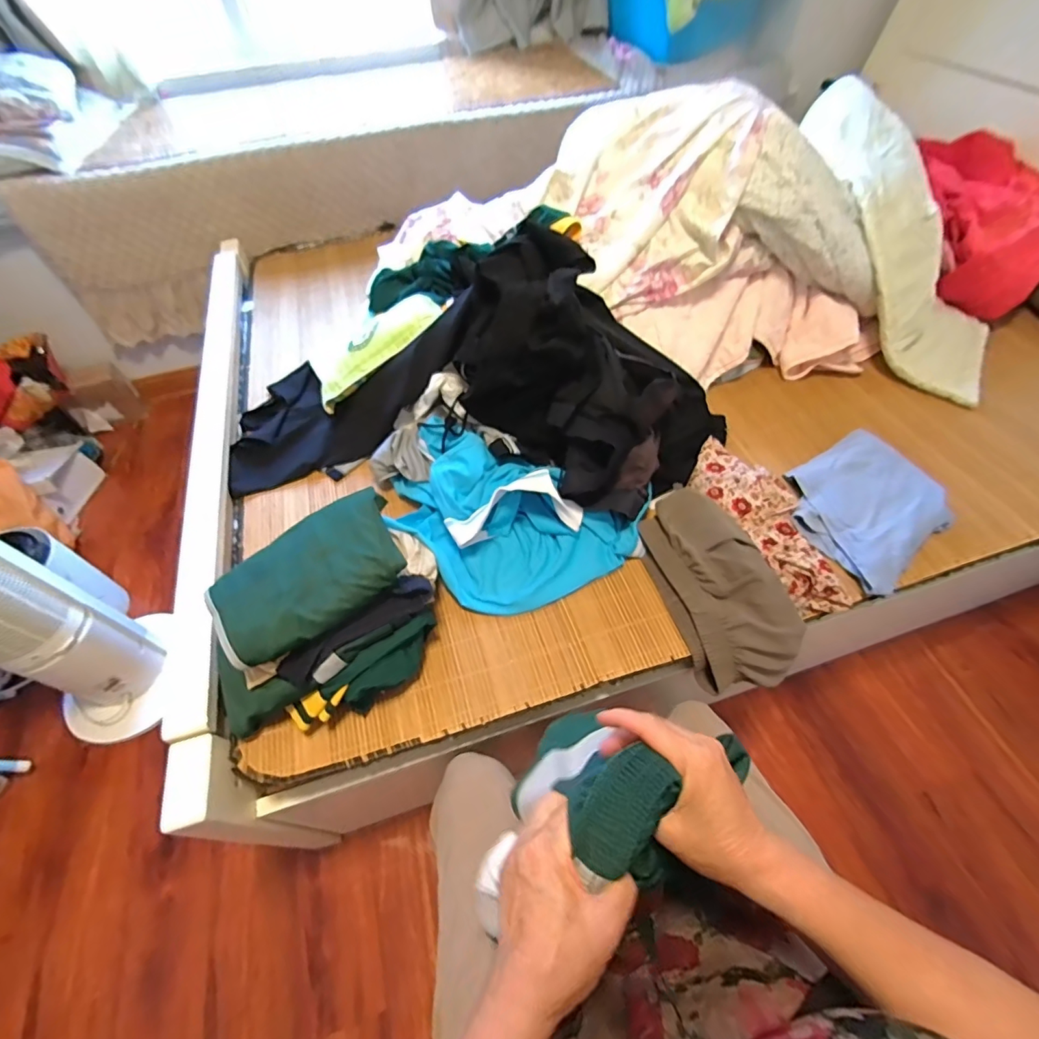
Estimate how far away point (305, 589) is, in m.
0.622
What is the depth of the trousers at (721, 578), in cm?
76.6
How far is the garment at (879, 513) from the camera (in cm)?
85.6
